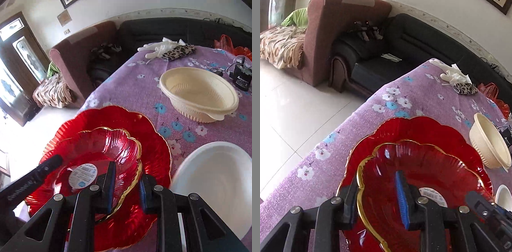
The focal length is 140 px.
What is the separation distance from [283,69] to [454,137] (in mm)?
1889

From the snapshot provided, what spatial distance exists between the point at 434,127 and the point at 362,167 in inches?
4.51

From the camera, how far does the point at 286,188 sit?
105mm

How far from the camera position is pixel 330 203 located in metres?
0.069

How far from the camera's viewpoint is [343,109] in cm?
118.1

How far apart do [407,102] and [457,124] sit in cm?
13.5

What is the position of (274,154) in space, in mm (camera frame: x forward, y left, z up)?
(749, 814, -186)

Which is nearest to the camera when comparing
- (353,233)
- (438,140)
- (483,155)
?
(353,233)

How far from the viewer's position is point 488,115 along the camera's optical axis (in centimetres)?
41.2

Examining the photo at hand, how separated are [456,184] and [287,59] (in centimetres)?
155.9

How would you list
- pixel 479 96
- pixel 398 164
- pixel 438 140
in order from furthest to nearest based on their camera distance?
1. pixel 479 96
2. pixel 438 140
3. pixel 398 164

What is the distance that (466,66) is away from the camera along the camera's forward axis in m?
1.098

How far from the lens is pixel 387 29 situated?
118.9 centimetres

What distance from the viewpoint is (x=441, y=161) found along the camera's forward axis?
0.532 ft

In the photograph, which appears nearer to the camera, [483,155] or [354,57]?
[483,155]

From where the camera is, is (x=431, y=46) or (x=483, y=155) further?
(x=431, y=46)

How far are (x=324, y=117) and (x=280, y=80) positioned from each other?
2.633 ft

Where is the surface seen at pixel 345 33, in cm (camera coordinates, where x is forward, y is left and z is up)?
(95.4, 33.8, 80.7)

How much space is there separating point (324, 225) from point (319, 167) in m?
0.094

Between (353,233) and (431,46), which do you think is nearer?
(353,233)

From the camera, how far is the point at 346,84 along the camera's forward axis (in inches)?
48.09

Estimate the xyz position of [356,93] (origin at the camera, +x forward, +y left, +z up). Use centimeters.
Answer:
(126.9, 27.9, 31.1)

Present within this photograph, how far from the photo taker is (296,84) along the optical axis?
3.911 ft
